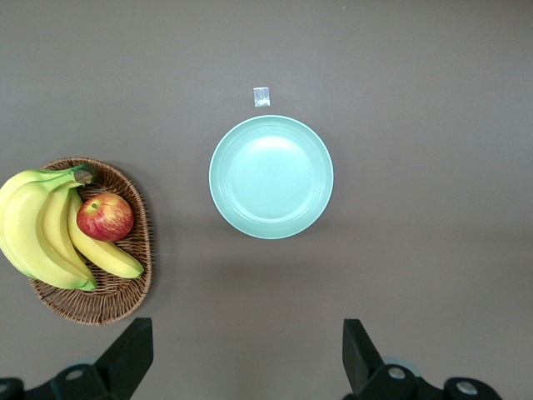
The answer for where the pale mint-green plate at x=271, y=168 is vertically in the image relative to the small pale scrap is down.
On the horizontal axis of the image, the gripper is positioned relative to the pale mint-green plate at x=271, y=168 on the left.
